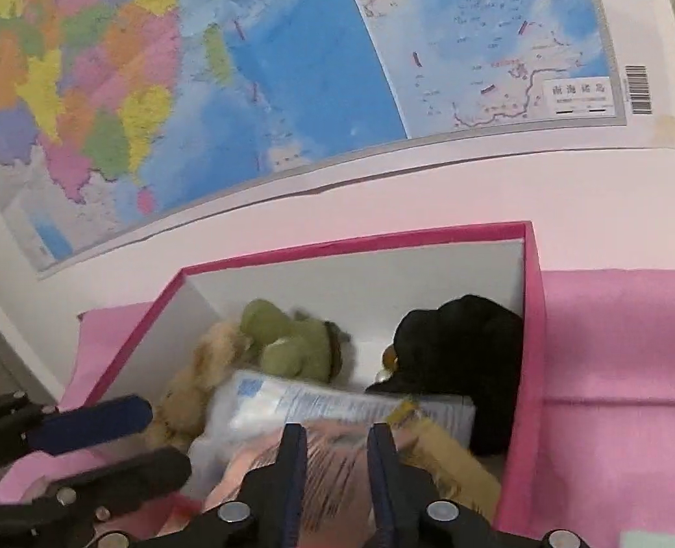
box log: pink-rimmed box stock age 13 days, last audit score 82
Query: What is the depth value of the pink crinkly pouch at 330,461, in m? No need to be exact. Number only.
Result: 0.13
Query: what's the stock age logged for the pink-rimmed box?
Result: The logged stock age is 13 days.
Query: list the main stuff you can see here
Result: wall map, pink-edged box, plush toys, plastic packages, gripper
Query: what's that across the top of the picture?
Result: a colorful map
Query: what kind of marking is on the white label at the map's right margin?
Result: It has a barcode of black parallel lines.
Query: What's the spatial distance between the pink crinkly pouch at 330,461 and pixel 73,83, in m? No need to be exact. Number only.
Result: 0.42
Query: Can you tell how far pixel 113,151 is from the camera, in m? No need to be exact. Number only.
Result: 0.35
